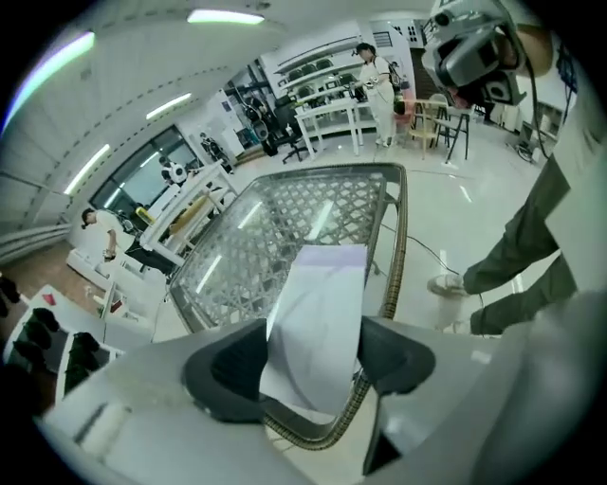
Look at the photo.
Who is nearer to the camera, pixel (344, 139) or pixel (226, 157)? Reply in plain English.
Pixel (344, 139), by the look of it.
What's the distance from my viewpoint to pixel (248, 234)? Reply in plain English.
I'd say 0.4 metres.
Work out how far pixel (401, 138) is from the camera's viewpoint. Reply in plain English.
1.8 metres.
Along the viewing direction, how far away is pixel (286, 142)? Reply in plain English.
2.1 metres from the camera.
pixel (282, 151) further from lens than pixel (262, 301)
Yes
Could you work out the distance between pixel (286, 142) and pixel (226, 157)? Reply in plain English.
Just about 3.1 metres.
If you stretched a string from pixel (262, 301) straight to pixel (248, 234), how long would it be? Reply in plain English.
Approximately 0.2 metres.
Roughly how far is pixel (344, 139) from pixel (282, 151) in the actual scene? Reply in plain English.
Looks like 1.7 metres.
